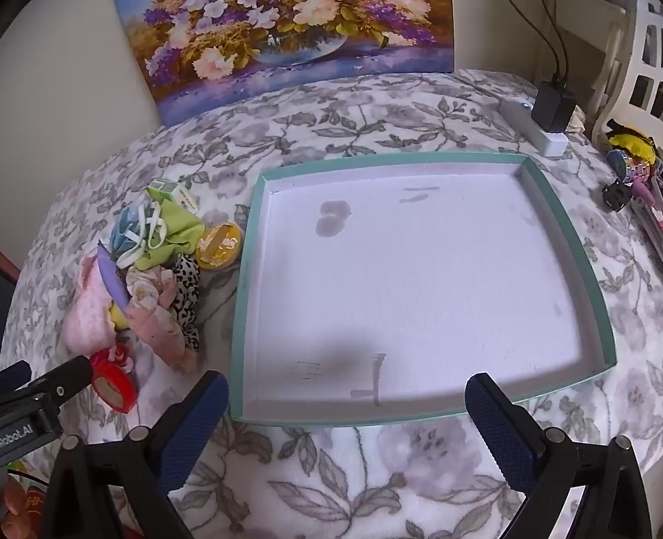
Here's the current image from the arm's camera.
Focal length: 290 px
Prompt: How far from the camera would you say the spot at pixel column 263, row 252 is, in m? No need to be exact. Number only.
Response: 0.26

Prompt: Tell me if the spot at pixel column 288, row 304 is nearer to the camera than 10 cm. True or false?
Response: False.

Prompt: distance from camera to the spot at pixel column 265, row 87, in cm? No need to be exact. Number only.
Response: 45

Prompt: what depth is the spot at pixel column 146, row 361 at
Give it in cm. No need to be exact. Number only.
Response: 23

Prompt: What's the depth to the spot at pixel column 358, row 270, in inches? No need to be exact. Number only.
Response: 9

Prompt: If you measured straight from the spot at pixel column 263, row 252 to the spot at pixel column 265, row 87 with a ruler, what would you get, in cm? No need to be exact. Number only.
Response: 39

